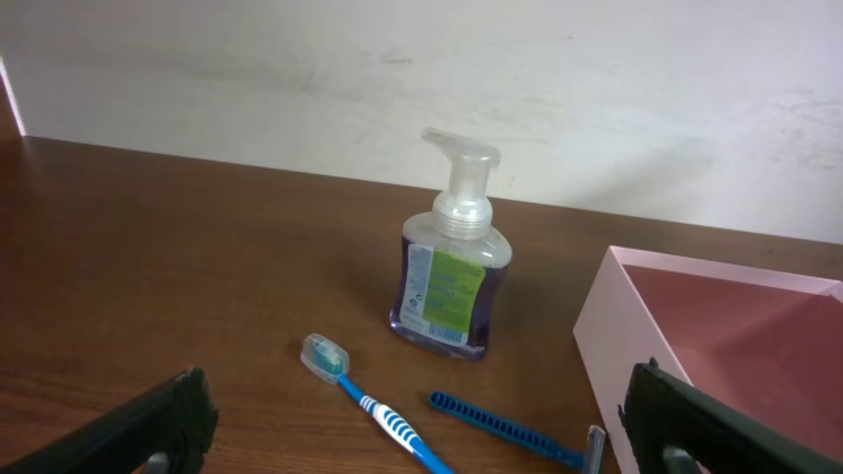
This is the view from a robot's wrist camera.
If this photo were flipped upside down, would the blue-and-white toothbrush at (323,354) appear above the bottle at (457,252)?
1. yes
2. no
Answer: 1
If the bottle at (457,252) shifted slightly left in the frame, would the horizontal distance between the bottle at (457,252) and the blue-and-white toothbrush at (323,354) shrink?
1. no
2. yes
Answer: 2
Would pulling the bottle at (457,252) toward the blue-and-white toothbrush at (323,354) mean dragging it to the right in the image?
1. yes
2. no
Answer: 2
